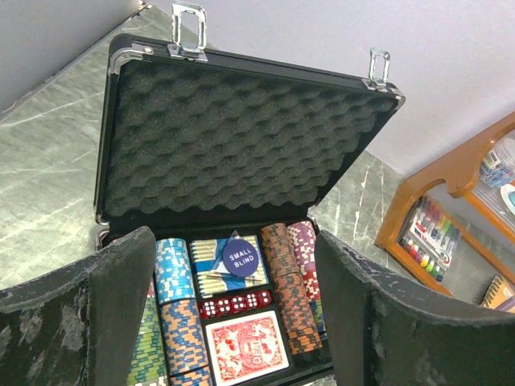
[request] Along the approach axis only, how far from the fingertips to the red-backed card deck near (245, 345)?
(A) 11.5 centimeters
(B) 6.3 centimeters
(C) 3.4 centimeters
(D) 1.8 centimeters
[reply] C
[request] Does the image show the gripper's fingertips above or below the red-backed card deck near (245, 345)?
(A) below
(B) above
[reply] B
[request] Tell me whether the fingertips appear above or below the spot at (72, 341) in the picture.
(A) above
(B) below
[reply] A
